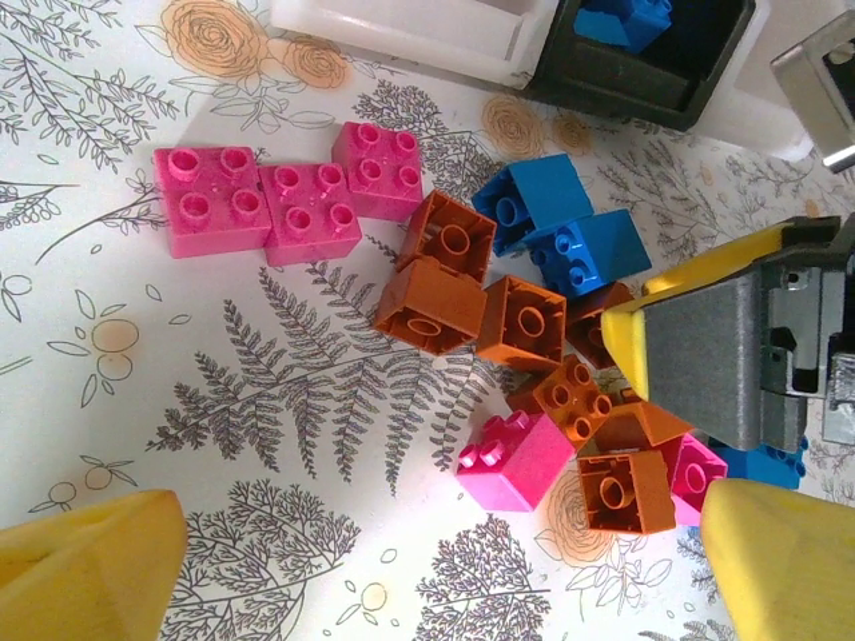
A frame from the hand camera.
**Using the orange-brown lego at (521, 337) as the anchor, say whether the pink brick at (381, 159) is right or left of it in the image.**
left

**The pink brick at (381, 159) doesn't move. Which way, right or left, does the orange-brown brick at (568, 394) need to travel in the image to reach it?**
left

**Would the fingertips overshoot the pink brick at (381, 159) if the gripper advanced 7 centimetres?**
no

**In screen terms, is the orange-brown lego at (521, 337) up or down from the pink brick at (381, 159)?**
down

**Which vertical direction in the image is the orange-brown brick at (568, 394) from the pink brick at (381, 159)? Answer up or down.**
down

